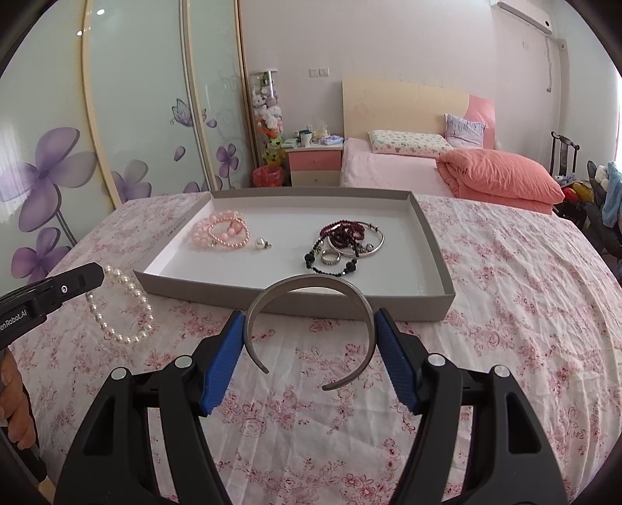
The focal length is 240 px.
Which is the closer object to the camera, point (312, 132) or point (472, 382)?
point (472, 382)

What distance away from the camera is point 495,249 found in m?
0.257

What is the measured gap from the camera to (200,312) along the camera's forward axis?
0.216 m

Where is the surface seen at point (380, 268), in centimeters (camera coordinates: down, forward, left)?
(1.7, 24.8, -7.5)

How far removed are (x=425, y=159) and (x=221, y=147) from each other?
150.3 centimetres

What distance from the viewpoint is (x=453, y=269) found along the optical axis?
0.780 ft

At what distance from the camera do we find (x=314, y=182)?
1987 mm

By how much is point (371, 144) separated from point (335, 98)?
1.856ft

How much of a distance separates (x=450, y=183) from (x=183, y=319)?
1.365 meters

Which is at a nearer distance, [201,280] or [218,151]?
[201,280]

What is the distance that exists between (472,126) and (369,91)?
979mm

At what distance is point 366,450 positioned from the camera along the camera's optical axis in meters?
0.112

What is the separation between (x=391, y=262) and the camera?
25.3 cm

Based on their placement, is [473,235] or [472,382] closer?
[472,382]

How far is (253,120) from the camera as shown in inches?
77.32

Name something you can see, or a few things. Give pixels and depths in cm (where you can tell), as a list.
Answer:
- small pearl charm [261, 243]: 28.7 cm
- white pearl bracelet [120, 306]
- flat gray tray [295, 301]: 19.1 cm
- gray metal cuff bangle [306, 283]
- ring [330, 262]
- pink flowered bed cover [505, 310]: 17.9 cm

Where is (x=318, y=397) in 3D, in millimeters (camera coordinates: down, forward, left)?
(103, 148, -6)

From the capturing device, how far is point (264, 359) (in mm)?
175
